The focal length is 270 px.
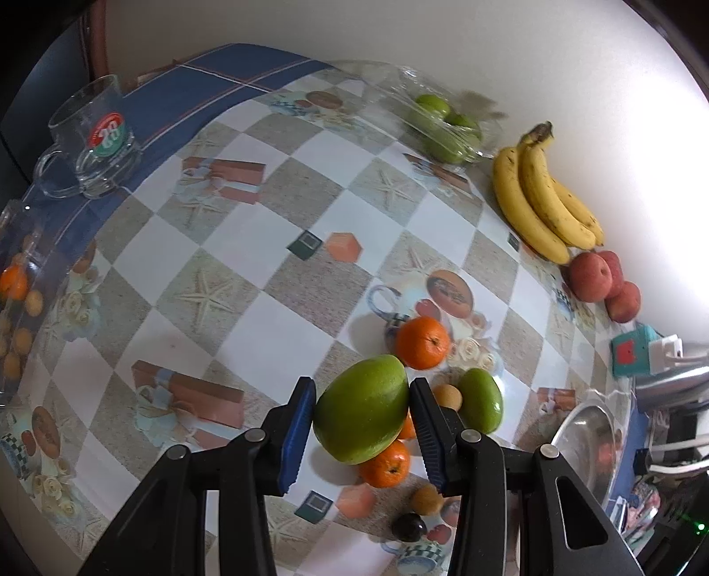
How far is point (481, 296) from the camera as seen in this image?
242mm

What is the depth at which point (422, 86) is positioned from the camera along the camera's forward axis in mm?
286

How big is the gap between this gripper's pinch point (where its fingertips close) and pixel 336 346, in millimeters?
67

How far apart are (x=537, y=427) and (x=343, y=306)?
23.6cm

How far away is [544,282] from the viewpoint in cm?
27.9

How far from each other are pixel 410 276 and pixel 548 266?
8.73 inches

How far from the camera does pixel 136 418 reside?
136 millimetres

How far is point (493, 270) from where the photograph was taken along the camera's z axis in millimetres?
255

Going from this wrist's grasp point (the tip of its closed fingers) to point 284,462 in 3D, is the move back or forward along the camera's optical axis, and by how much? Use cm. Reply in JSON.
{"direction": "back", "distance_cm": 6.3}

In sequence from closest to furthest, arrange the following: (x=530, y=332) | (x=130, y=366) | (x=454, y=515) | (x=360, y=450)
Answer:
(x=360, y=450), (x=130, y=366), (x=454, y=515), (x=530, y=332)

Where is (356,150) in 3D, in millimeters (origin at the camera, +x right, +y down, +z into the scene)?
(-3, -169, 249)

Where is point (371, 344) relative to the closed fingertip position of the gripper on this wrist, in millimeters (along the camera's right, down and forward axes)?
(9, -11, 72)

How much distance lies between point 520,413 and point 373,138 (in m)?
0.334

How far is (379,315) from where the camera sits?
210 millimetres

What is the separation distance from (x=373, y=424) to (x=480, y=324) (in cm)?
17.6

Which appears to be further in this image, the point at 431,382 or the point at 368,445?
the point at 431,382

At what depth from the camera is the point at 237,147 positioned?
0.215 metres

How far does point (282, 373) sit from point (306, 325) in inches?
1.53

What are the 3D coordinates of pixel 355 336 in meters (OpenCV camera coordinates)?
(-0.003, 0.018, 0.200)

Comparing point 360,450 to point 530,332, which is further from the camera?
point 530,332

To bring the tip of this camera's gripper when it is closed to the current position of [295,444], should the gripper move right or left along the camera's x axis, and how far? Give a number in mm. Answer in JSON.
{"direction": "left", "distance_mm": 20}

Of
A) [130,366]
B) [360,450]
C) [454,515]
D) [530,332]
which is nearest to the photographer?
[360,450]

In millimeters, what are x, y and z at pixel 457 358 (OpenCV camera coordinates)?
(83, 39, 219)

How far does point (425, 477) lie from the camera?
183 millimetres

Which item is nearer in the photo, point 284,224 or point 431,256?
point 284,224

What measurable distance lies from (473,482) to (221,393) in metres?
0.164

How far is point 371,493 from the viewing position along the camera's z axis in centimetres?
16.9
